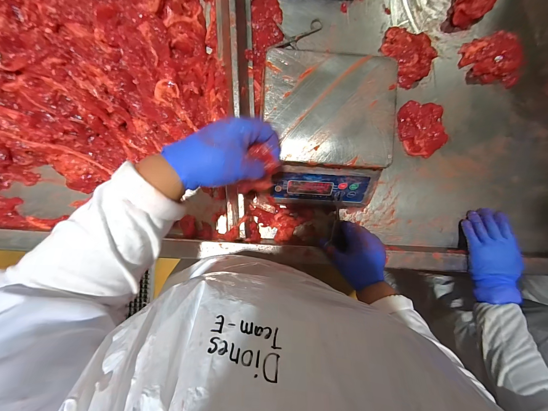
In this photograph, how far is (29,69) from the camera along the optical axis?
1.420 ft

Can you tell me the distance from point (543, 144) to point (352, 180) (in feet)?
1.541

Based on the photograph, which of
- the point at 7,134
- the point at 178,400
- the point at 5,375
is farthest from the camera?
the point at 7,134

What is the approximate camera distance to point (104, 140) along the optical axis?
19.54 inches

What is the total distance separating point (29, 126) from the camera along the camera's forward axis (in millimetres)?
455

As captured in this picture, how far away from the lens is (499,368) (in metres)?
0.400

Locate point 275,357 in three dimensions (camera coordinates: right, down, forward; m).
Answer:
(0.001, 0.109, 0.176)

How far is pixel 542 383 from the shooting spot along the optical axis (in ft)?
1.192

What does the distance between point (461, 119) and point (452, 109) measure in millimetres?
32

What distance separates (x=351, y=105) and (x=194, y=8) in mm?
393

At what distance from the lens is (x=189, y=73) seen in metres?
0.486

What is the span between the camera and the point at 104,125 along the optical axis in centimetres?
48.6

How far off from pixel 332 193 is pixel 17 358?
444mm

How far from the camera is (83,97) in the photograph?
449 mm

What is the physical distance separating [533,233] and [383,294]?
16.52 inches

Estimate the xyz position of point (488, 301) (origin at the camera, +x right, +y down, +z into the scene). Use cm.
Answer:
(40.4, 18.1, 46.2)

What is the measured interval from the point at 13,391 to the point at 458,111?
784mm

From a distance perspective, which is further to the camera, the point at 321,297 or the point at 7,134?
the point at 7,134

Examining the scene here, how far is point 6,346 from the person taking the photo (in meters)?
0.178

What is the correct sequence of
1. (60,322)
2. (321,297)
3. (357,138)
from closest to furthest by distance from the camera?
(60,322)
(321,297)
(357,138)

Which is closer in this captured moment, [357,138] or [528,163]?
[357,138]

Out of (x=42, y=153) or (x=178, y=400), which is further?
(x=42, y=153)

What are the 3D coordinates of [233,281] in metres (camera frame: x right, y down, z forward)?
(-0.041, 0.078, 0.249)
